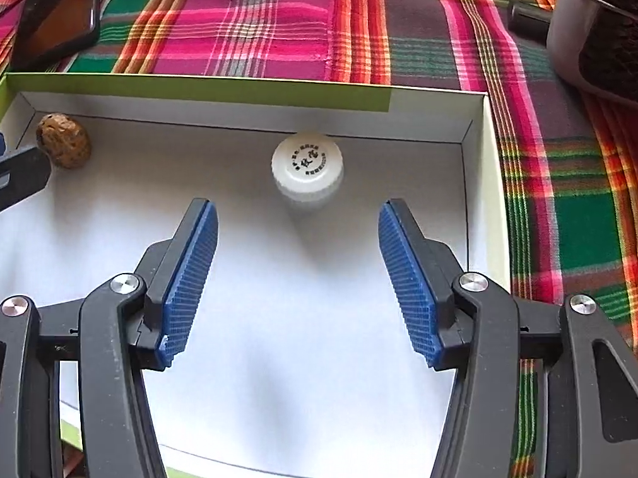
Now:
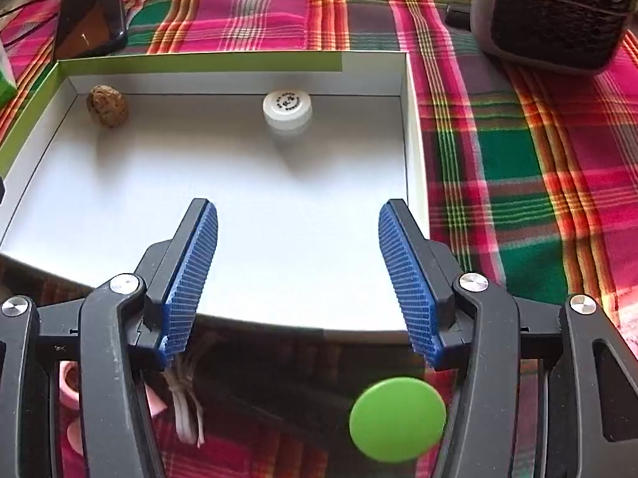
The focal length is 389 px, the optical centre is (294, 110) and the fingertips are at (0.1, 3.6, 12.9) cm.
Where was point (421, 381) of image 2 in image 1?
out of view
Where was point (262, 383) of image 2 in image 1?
out of view
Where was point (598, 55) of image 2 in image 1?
out of view
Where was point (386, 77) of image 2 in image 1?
[447, 122]
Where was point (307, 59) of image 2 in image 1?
[337, 92]
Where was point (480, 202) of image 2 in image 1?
[553, 299]
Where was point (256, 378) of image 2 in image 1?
out of view
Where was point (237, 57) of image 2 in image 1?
[235, 84]
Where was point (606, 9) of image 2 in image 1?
out of view
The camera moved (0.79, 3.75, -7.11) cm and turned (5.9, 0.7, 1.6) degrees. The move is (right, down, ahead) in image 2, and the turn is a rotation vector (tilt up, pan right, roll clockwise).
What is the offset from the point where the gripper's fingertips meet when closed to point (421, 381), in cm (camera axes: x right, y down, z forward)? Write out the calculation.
In image 1: out of view, so can't triangulate
Depth by eye: about 12.5 cm
Right of the camera: about 5.2 cm
Down from the camera: about 11.1 cm
Offset = (right, down, depth) - fingertips = (5.2, 11.1, 12.5) - (0.1, 3.6, 12.9) = (5.1, 7.5, -0.4) cm
Between the fingers? no
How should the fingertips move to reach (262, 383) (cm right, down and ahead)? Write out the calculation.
In image 1: out of view, so can't triangulate
Depth by eye: about 11.6 cm
Right of the camera: about -1.2 cm
Down from the camera: about 10.0 cm
Offset = (right, down, depth) - fingertips = (-1.2, 10.0, 11.6) - (0.1, 3.6, 12.9) = (-1.3, 6.4, -1.3) cm
Between the fingers? no
